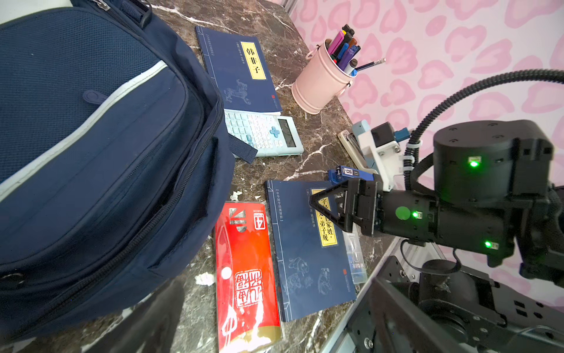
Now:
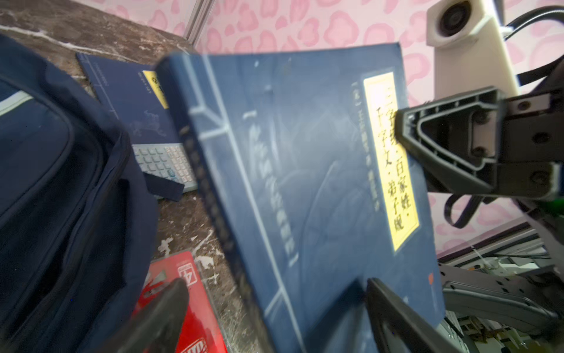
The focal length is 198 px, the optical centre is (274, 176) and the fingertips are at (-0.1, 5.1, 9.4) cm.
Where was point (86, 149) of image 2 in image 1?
[194, 110]
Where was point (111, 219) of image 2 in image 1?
[203, 167]
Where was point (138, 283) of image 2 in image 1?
[215, 216]
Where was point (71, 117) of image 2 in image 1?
[187, 83]
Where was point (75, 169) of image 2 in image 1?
[185, 124]
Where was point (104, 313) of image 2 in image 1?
[192, 229]
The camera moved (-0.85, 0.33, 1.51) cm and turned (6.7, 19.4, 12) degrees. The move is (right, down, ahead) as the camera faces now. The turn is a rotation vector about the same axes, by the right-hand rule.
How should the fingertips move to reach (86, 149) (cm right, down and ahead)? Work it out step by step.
Match in image 1: (194, 110)
Lens distortion: small
Without the rotation = (194, 110) rotated by (-6.7, -19.4, -12) degrees = (91, 152)
Disparity in x = 91 - 86 = 5 px, too small to triangulate
Depth by eye ≈ 19.2 cm
Right of the camera ≈ -18.3 cm
Down from the camera ≈ -2.4 cm
From the fingertips = (right, down, depth) - fingertips = (-18.3, -2.4, 19.2) - (-0.1, 5.1, 9.4) = (-18.2, -7.5, 9.8) cm
Is that point where the fingertips would close? no
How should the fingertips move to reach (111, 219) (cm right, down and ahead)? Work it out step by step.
Match in image 1: (203, 167)
Lens distortion: small
Without the rotation = (203, 167) rotated by (-6.7, -19.4, -12) degrees = (115, 217)
Disparity in x = 115 - 111 = 4 px, too small to triangulate
Depth by eye ≈ 16.7 cm
Right of the camera ≈ -13.8 cm
Down from the camera ≈ 3.4 cm
From the fingertips = (right, down, depth) - fingertips = (-13.8, 3.4, 16.7) - (-0.1, 5.1, 9.4) = (-13.7, -1.7, 7.3) cm
Is that point where the fingertips would close? no
